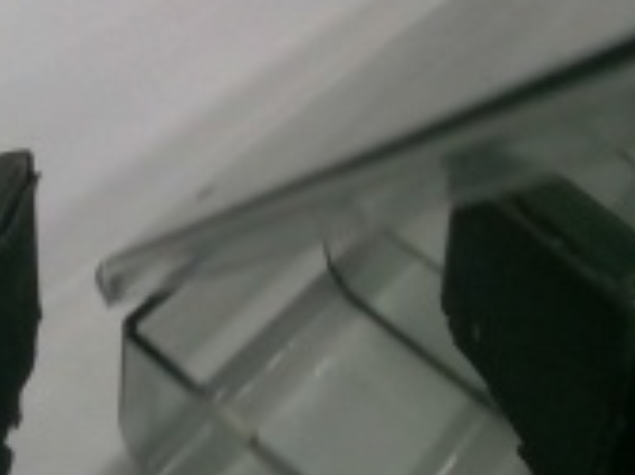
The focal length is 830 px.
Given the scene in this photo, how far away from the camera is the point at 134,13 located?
23.3 centimetres

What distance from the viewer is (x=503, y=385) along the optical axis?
9.2 centimetres

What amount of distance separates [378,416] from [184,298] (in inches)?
1.78

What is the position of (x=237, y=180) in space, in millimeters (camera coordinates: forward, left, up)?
(201, 20, 14)

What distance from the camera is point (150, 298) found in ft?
0.56

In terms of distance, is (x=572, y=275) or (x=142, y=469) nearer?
(x=572, y=275)

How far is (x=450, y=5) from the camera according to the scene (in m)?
0.27

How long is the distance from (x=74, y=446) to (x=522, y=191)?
0.328 feet

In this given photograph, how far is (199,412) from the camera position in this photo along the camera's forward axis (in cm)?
16.2

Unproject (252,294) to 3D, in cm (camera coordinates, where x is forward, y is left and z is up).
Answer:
(17.9, 1.4, -1.2)

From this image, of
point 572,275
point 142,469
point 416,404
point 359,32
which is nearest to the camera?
point 572,275

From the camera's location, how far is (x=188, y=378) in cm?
16.5

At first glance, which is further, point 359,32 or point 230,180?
point 359,32

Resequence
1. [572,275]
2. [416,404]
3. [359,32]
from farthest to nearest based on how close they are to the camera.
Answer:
[359,32]
[416,404]
[572,275]

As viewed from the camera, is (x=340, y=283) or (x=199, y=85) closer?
(x=340, y=283)

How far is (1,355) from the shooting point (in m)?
0.08

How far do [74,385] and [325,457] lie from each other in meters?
0.05

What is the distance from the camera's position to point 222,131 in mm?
211

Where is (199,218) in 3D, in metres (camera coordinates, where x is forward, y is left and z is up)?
(0.188, 0.027, 0.004)

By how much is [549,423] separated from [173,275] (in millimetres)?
103

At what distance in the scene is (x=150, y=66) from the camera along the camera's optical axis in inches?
8.65

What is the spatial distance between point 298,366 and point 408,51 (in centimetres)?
11.5

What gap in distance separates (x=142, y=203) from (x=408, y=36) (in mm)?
106
